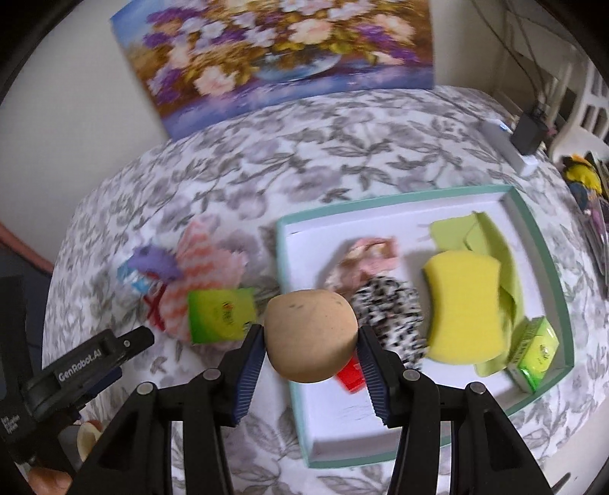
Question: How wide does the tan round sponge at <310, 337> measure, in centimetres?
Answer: 4.5

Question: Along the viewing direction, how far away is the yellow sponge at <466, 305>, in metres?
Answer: 0.159

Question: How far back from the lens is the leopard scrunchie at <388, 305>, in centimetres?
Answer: 15.5

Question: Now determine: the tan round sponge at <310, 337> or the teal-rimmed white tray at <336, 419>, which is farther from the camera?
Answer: teal-rimmed white tray

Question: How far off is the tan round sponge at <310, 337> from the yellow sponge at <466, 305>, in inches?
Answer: 5.5

